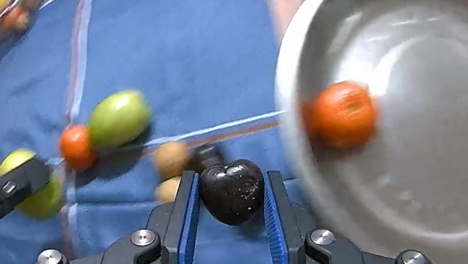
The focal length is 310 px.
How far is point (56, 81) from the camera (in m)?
0.283
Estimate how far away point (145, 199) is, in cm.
20.9
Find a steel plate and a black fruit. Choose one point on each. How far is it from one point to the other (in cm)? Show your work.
Steel plate: at (448, 50), depth ≈ 18.4 cm
Black fruit: at (230, 189), depth ≈ 11.9 cm
Gap across the image ≈ 18.2 cm
Depth gap = 18.4 − 11.9 = 6.5 cm
Straight-line distance = √(gap across the image² + depth gap²) = √(18.2² + 6.5²) = 19.3 cm
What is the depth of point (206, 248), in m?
0.185
